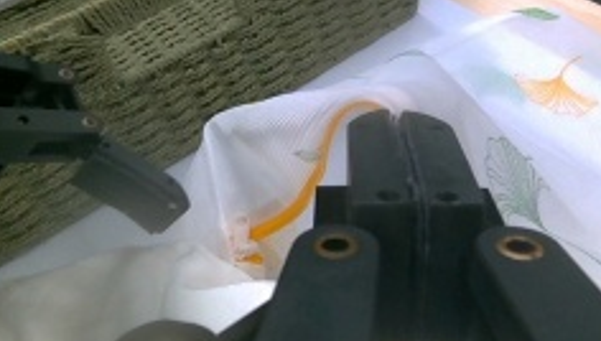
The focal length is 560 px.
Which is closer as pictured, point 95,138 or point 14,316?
point 95,138

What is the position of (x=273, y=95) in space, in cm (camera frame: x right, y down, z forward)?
(-1.8, -5.3, 38.9)

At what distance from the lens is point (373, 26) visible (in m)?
0.409

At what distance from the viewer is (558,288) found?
0.062 metres

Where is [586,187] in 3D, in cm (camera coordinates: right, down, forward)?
(16.3, 1.0, 30.4)

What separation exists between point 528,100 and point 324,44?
0.146m

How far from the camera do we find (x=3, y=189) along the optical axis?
314mm

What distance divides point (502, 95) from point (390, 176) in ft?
0.995

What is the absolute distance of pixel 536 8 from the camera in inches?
16.34

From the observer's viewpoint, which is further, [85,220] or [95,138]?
[85,220]

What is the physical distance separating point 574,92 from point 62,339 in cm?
32.8

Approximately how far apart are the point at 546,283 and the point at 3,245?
0.335m

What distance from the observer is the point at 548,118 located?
0.339 m

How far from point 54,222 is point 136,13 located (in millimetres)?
135

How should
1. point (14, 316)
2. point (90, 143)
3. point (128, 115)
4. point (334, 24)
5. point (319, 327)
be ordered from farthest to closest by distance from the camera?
point (334, 24), point (128, 115), point (14, 316), point (90, 143), point (319, 327)

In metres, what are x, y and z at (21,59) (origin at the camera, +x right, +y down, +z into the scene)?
(-0.102, -0.041, 0.210)

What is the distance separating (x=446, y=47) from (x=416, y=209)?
13.62 inches

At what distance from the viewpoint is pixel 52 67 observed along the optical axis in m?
0.217

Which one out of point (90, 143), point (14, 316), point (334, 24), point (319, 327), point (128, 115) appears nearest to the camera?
point (319, 327)

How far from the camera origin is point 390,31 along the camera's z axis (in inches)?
16.71

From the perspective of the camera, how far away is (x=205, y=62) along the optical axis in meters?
0.344

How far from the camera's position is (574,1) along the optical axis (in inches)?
17.23
